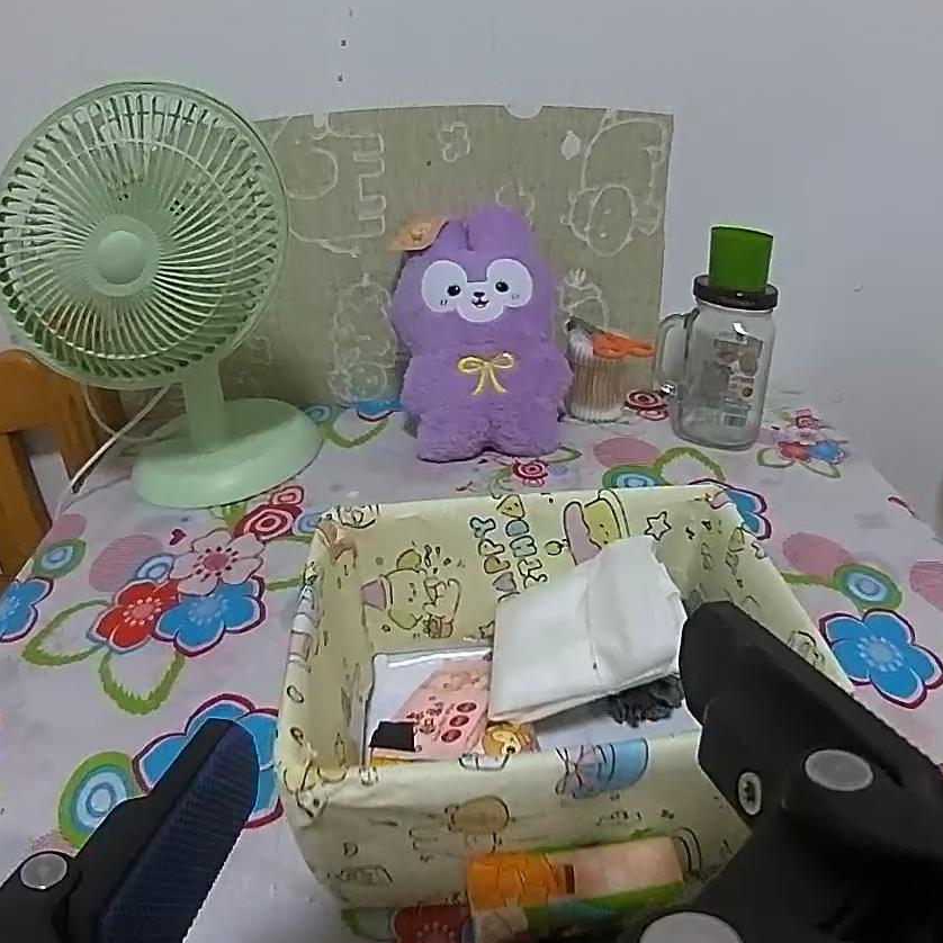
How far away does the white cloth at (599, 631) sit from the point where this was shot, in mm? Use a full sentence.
The white cloth at (599, 631) is at a depth of 288 millimetres.
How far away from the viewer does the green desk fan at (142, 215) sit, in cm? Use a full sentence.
The green desk fan at (142, 215) sits 34.5 centimetres from the camera.
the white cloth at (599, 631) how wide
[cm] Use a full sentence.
The white cloth at (599, 631) is roughly 8.6 centimetres across.
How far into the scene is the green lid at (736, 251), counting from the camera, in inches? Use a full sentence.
The depth of the green lid at (736, 251) is 19.7 inches.
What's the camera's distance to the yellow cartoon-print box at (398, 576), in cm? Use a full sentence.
The distance between the lens and the yellow cartoon-print box at (398, 576) is 32.8 centimetres.
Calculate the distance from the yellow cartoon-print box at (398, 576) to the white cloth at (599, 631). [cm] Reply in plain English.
Straight-line distance, the yellow cartoon-print box at (398, 576) to the white cloth at (599, 631): 10.2 centimetres.
